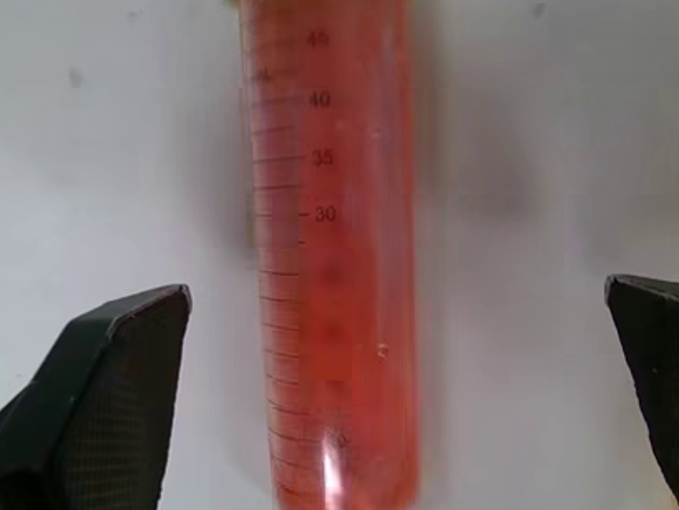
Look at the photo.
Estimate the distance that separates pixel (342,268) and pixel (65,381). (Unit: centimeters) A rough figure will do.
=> About 5 cm, straight-line.
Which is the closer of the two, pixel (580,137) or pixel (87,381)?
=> Pixel (87,381), it seems.
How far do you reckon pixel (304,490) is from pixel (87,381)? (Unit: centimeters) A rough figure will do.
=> Around 6 cm.
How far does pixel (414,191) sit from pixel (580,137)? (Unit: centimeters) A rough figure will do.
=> Close to 3 cm.
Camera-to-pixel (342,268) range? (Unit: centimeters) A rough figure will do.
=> Roughly 11 cm.
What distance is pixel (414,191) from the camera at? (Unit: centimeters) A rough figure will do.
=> Pixel (414,191) sits about 13 cm away.
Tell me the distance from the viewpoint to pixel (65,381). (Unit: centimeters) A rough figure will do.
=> It's about 7 cm away.
